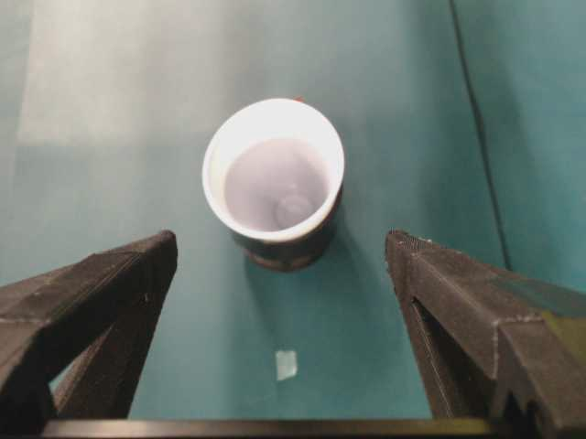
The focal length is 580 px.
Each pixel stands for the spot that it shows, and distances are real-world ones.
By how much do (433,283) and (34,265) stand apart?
1.148ft

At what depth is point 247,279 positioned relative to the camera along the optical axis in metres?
0.37

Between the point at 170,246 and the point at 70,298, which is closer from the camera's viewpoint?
the point at 70,298

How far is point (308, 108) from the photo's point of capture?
0.31 meters

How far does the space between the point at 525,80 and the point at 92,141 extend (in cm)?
32.7

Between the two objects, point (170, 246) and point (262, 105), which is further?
point (262, 105)

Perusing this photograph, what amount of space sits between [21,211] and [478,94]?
0.34 meters

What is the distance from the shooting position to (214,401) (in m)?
0.35

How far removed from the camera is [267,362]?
1.163 ft

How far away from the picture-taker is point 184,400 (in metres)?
0.35

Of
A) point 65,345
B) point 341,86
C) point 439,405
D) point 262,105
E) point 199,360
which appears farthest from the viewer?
point 341,86

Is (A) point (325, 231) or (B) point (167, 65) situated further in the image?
(B) point (167, 65)

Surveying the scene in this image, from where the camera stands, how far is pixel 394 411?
13.55 inches

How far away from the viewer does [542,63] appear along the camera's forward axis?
1.448ft

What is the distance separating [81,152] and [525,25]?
35.7 centimetres

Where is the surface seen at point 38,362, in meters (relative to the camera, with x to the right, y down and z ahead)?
(-0.031, 0.013, 0.065)

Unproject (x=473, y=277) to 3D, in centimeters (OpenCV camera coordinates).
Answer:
(2.5, 0.5, 8.6)

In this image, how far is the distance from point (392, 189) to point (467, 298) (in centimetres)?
32.7

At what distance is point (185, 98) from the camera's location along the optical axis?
1.402 ft

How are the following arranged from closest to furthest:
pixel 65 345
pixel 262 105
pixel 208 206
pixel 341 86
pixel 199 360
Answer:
pixel 65 345
pixel 262 105
pixel 199 360
pixel 208 206
pixel 341 86

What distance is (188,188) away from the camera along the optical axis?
1.311 feet

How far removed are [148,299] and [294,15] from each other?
15.65 inches

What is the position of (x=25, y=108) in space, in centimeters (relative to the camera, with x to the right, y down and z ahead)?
(-20.9, -10.4, 42.4)
